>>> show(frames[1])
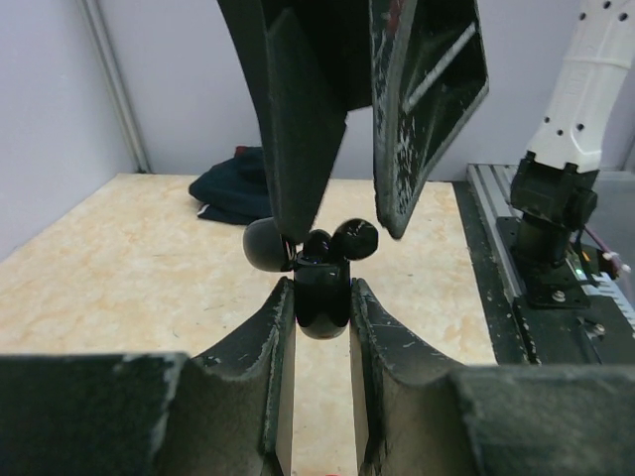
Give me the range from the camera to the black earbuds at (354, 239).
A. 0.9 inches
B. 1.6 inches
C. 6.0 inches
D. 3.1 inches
C
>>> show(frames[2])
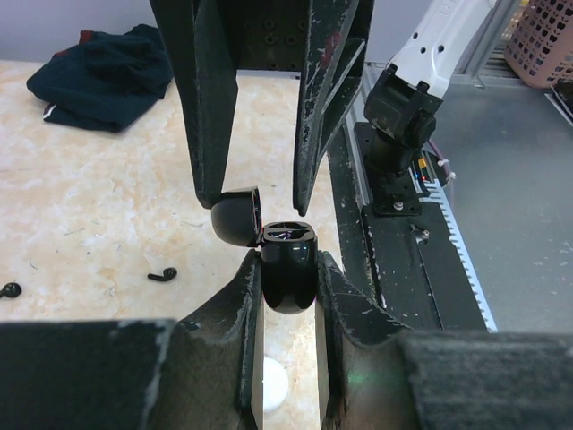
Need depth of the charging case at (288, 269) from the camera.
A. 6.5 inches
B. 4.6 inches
B
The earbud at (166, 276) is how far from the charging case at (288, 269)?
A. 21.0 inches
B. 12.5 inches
B
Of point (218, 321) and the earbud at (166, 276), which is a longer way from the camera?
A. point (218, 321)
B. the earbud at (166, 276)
B
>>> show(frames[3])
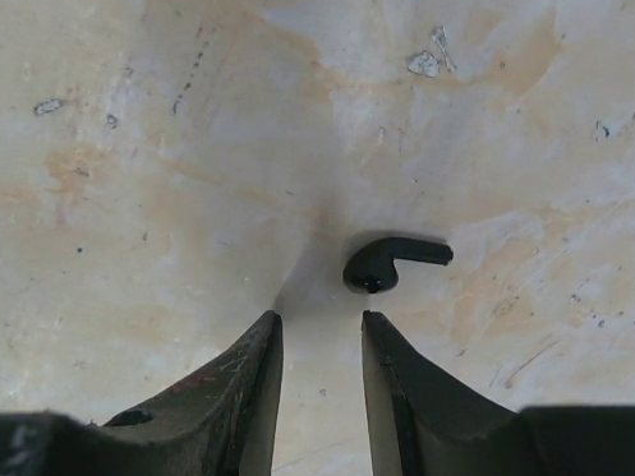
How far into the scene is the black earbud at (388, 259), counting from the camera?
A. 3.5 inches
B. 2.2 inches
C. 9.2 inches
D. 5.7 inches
D
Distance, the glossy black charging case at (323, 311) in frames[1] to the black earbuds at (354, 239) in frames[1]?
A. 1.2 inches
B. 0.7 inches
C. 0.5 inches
A
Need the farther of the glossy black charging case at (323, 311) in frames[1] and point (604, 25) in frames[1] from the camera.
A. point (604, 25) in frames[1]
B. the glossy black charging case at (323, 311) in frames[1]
A
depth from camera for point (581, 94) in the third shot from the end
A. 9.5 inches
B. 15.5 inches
B
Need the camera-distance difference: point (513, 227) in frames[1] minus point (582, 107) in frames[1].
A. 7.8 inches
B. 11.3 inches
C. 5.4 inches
A
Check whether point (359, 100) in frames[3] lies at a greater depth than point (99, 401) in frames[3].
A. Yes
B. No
B
